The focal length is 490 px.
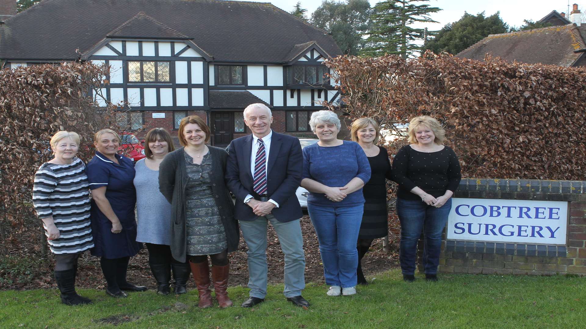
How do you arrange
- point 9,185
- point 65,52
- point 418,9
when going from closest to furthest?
point 9,185, point 65,52, point 418,9

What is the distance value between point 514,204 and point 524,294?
3.41 feet

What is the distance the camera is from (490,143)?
568 centimetres

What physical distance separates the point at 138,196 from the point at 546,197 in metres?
4.13

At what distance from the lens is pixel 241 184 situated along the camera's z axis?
4188 mm

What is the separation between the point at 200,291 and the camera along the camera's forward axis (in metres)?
4.41

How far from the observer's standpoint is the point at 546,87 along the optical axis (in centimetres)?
574

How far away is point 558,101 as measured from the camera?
591 centimetres

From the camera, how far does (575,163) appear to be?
20.2 ft

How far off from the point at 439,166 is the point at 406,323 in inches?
61.7

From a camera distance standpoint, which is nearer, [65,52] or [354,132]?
[354,132]

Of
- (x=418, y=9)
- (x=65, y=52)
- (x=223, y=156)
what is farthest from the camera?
(x=418, y=9)

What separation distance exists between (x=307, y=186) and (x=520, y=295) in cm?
224

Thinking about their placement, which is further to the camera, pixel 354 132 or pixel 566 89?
pixel 566 89

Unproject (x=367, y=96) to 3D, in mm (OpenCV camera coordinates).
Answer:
(973, -882, 6422)

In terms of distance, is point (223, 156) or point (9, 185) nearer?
point (223, 156)

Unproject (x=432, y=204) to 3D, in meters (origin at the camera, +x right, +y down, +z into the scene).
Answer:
(1.34, 0.39, 4.77)

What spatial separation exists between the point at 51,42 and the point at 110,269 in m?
24.9

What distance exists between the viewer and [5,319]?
412 cm

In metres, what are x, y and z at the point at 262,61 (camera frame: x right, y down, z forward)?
(-1.77, -5.90, 28.33)

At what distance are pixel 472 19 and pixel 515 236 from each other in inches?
1410

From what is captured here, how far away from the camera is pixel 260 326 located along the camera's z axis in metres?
3.94

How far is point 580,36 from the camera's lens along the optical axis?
2438 cm
